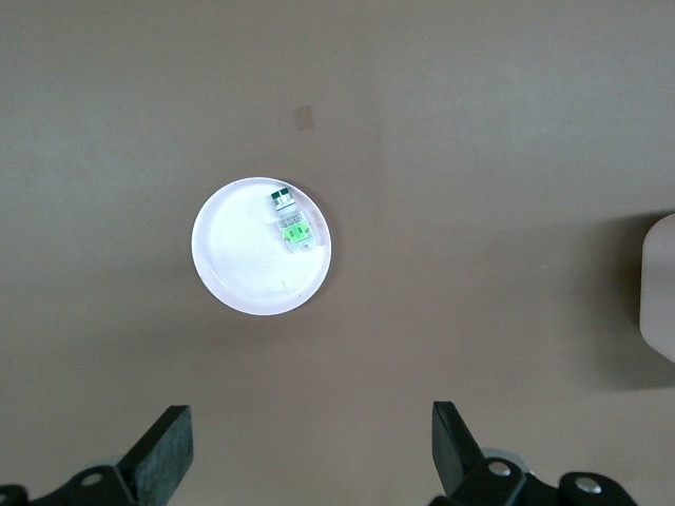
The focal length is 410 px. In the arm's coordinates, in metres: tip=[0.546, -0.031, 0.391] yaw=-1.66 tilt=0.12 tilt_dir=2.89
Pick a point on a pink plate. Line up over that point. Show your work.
Pink plate: at (242, 264)
Where the gripper would land: (338, 244)
Gap right in the image ≈ -0.132 m
Gap up in the image ≈ -0.025 m
Image right, in the arm's axes = (cos(yaw), sin(yaw)) = (cos(-1.66), sin(-1.66)) = (-0.089, -0.996)
Image up, in the arm's axes = (-sin(yaw), cos(yaw)) = (0.996, -0.089)
Move = gap right * image right + gap up * image up = -0.132 * (-0.089, -0.996) + (-0.025) * (0.996, -0.089) = (-0.013, 0.134) m
Goal = tip + move = (0.546, -0.031) + (-0.013, 0.134) = (0.533, 0.103) m
Length of the move = sqrt((-0.013)^2 + 0.134^2) = 0.135 m
Lined up to begin with (within 0.02 m)? 0.135 >= 0.02, so no
